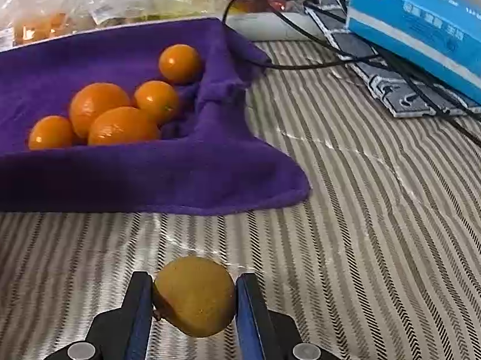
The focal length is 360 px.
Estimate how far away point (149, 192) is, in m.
0.20
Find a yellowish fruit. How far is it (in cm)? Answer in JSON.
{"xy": [196, 295], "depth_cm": 10.9}
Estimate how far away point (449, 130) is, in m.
0.22
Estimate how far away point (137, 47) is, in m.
0.34
